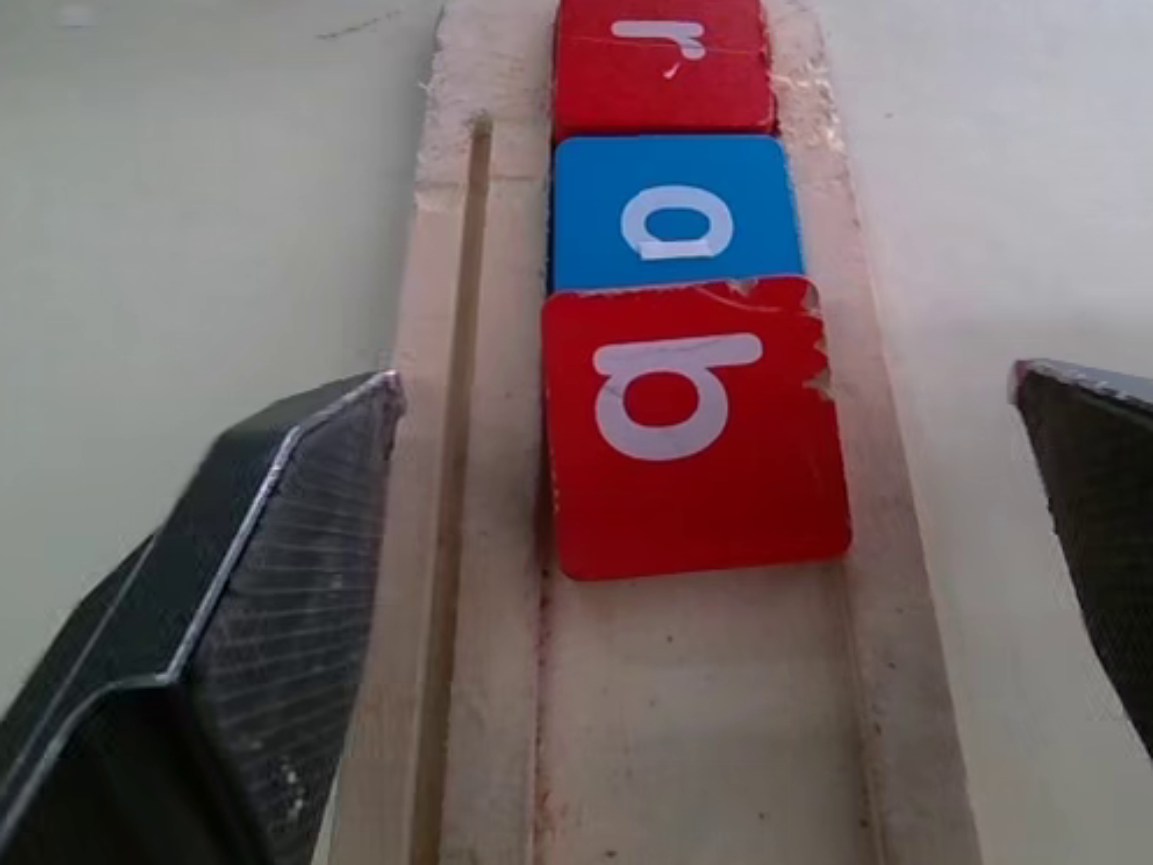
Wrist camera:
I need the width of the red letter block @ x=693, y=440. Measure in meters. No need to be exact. 0.03 meters
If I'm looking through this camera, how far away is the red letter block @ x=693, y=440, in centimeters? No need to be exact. 10 centimeters
